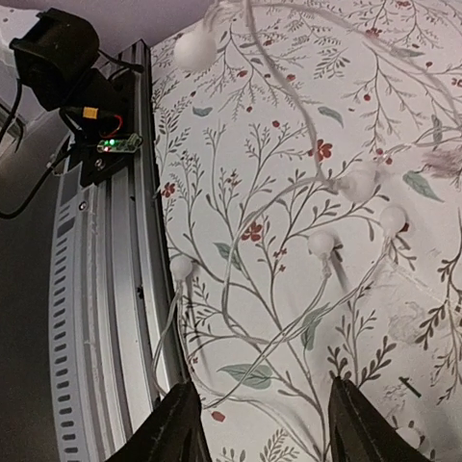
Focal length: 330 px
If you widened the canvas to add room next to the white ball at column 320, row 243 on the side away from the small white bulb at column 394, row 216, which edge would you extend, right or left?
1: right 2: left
2

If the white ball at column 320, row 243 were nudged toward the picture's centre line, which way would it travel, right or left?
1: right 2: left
2

